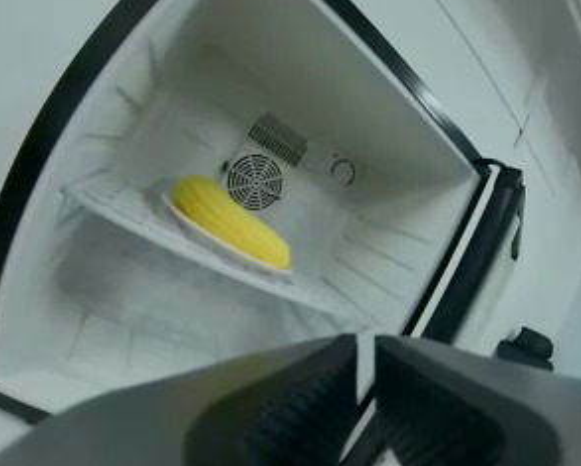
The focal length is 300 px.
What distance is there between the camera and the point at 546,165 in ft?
5.149

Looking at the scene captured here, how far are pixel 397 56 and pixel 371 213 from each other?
0.267 metres

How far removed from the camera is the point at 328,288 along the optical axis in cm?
46.3

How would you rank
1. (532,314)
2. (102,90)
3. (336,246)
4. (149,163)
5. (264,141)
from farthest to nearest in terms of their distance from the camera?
(532,314) → (336,246) → (264,141) → (149,163) → (102,90)

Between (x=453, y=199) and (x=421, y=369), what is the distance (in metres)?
0.325

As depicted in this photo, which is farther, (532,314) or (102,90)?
(532,314)

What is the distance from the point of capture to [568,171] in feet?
5.724

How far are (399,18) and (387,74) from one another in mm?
1010

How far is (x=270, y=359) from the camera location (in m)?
0.094

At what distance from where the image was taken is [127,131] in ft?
1.108

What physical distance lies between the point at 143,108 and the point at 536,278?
105.44 inches

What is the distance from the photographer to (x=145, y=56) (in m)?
0.211

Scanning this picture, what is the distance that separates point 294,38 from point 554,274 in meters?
2.907

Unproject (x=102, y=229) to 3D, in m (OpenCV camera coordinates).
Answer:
(-0.250, 0.000, 0.388)

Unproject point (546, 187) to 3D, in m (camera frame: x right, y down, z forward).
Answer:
(1.828, -0.288, 1.637)

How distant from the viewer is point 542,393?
0.052 meters

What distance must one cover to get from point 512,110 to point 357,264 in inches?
62.50

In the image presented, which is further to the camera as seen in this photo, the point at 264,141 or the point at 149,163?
the point at 264,141

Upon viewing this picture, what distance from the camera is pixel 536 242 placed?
1745 millimetres

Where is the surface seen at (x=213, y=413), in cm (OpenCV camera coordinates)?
(-1.9, 4.0, 6.5)

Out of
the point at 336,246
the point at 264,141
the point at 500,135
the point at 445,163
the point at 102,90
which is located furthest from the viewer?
the point at 500,135

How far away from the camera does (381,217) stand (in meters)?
0.442

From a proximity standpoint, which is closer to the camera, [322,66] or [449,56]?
[322,66]
